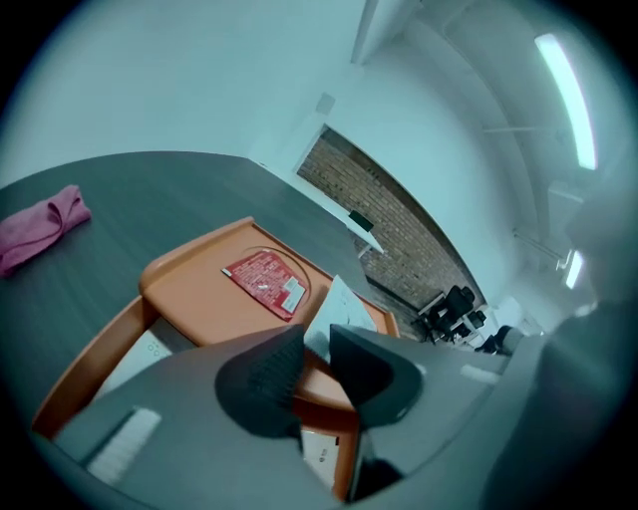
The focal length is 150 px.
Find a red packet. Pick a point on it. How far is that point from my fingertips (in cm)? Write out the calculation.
Where the fingertips would meet: pixel (325, 322), depth: about 11.0 cm
Red packet: pixel (264, 281), depth: about 12.9 cm
Ahead = object depth - fingertip depth = 12.9 - 11.0 = 1.9 cm
Right of the fingertips: about -5.3 cm
Down from the fingertips: about -2.8 cm
Distance = sqrt(ahead^2 + right^2 + down^2) = sqrt(1.9^2 + (-5.3)^2 + (-2.8)^2) = 6.3 cm
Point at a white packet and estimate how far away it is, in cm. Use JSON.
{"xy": [337, 305], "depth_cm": 13.8}
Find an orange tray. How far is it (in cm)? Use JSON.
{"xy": [189, 298], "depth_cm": 7.8}
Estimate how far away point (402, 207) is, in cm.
174.2
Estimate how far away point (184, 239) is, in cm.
18.0
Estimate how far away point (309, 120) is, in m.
1.19
